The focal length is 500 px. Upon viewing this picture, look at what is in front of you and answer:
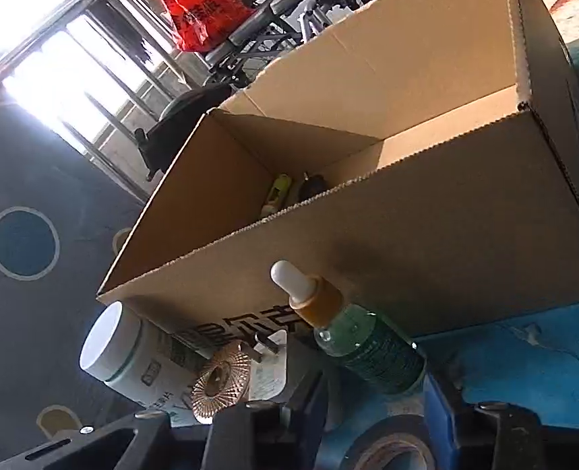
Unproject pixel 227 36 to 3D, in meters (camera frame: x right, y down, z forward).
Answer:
(-0.205, -0.610, 1.465)

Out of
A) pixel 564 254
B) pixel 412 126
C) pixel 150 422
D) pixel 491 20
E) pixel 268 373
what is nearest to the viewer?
pixel 150 422

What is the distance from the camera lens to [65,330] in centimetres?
132.5

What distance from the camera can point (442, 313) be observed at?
0.246m

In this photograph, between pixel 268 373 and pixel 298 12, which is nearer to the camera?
pixel 268 373

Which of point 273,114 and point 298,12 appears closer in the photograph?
point 273,114

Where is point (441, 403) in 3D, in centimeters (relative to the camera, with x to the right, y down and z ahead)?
(3.2, 3.6, 9.9)

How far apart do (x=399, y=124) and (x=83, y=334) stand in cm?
123.3

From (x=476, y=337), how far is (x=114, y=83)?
1.818 m

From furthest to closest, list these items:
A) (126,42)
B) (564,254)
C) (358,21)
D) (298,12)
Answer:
(126,42), (298,12), (358,21), (564,254)

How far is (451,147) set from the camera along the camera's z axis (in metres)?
0.165

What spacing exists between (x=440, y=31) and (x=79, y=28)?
1778 mm

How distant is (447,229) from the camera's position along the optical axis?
196 mm

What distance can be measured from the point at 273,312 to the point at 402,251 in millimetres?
100

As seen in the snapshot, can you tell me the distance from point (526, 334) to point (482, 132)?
11.7 centimetres

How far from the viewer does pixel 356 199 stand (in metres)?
0.197

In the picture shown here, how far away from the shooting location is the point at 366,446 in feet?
0.756

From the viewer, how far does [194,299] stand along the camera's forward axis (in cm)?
30.5

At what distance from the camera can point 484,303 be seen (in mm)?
230

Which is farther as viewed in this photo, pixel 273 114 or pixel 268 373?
pixel 273 114

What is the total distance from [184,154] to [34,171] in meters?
1.189

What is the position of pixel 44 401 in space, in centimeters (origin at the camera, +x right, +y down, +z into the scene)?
(-68.2, 43.4, 120.5)

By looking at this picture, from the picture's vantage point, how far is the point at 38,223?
1.366 meters
